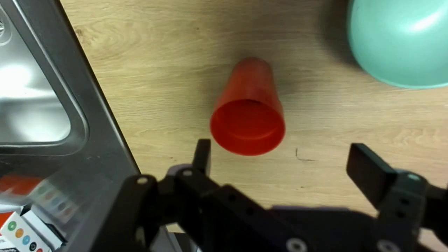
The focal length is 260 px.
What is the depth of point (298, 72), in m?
0.322
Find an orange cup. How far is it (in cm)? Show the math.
Pixel: (246, 121)
Edge pixels: (213, 113), (279, 102)
Size in the image = √((279 − 213)² + (113 − 102)²) = 67 px
Actual size ≈ 6.8 cm
Depth = focal length × actual size / size in the image = 260 × 6.8 / 67 = 26.4 cm
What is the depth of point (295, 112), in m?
0.359
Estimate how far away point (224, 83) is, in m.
0.346
